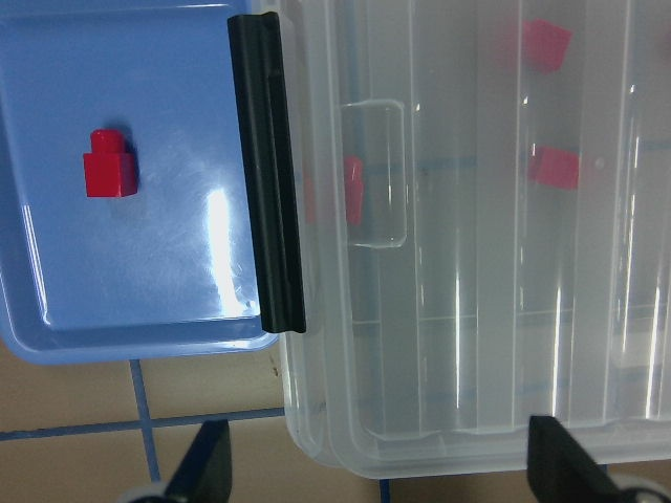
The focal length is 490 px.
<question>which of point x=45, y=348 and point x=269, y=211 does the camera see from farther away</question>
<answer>point x=45, y=348</answer>
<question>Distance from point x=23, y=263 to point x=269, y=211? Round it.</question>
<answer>31 cm</answer>
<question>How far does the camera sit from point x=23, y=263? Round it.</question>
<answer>45 cm</answer>
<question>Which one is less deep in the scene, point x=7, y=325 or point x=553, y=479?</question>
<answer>point x=553, y=479</answer>
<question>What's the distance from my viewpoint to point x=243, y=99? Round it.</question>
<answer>26 cm</answer>
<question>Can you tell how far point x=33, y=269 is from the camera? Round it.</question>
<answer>46 cm</answer>
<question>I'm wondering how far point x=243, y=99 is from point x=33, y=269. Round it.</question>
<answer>32 cm</answer>
